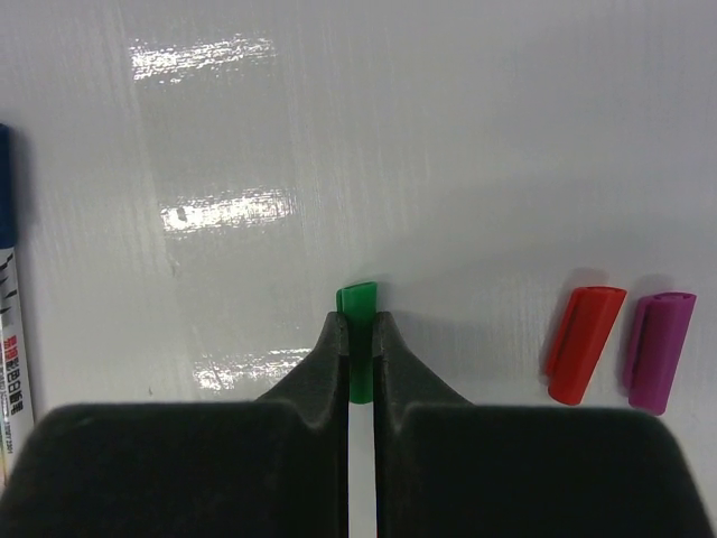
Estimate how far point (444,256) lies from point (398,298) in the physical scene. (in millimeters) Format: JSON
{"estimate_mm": 21}
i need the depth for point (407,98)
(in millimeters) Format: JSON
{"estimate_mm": 135}
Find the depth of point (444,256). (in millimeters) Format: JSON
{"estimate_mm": 146}
